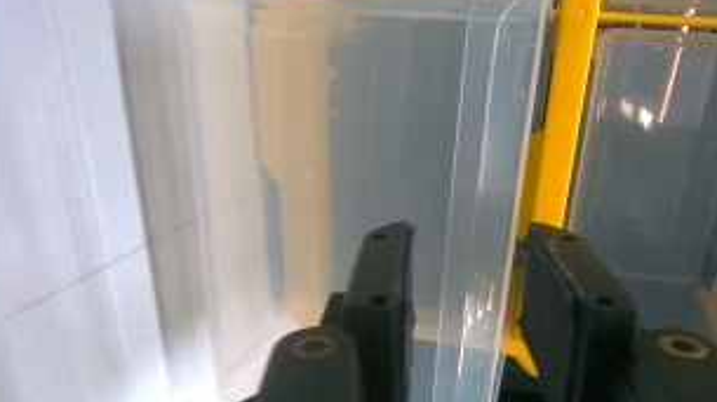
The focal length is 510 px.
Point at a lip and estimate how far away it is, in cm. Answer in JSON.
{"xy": [483, 264], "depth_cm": 10.0}
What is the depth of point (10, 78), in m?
0.105
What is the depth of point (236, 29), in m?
0.173
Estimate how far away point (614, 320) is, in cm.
7.5
